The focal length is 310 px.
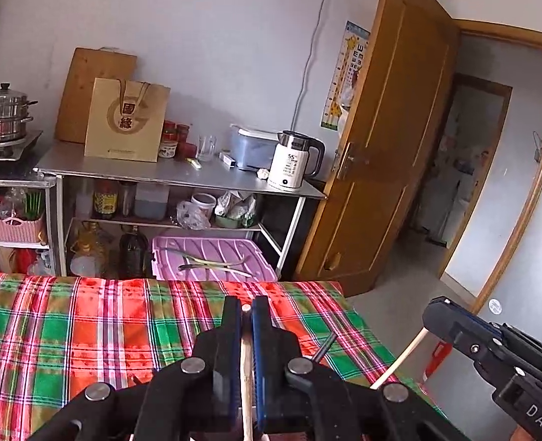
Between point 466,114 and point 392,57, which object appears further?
point 466,114

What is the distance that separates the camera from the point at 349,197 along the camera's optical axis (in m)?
1.518

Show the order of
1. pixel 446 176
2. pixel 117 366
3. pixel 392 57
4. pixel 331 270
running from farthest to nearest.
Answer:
pixel 446 176 → pixel 331 270 → pixel 392 57 → pixel 117 366

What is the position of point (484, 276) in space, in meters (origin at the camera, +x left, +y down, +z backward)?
(-2.002, 0.507, -2.333)

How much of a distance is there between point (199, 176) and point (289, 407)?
3.879 ft

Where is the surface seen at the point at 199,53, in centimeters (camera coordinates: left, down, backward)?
(33.2, -80.5, -129.7)

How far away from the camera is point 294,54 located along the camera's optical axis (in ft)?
4.878

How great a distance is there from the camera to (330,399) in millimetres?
66

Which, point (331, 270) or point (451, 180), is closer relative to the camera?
point (331, 270)

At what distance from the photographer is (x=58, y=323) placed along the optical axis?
38.5 cm

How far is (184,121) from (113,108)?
44.9 centimetres

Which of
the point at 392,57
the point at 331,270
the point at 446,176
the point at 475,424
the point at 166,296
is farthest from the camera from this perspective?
the point at 446,176

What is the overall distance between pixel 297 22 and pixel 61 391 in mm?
1750

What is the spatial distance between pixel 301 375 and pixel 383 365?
55.2 centimetres

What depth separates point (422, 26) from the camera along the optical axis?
123.6 centimetres

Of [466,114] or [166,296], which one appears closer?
[166,296]

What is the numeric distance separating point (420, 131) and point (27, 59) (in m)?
2.100

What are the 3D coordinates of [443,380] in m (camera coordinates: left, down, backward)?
(-0.703, 0.629, -0.974)

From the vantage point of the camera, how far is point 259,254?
154.1 centimetres

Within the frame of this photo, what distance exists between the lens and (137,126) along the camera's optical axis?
3.591ft

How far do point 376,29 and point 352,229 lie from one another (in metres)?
1.040

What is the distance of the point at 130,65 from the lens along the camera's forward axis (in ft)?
3.797

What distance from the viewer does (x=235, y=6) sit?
1.249 m
